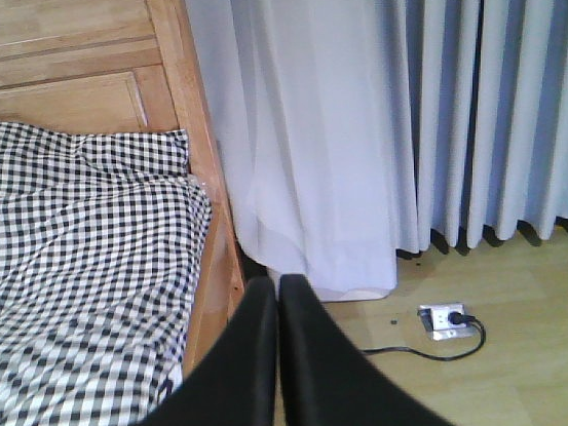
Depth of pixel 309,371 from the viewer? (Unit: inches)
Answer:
roughly 3.1 in
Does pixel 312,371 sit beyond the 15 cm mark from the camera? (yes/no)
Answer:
no
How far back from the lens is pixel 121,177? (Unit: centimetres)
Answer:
roughly 104.7 cm
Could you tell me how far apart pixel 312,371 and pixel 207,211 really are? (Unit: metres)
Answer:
roughly 1.020 m
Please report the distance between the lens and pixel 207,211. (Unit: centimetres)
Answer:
roughly 108.5 cm
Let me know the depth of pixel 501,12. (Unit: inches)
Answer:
roughly 46.2 in
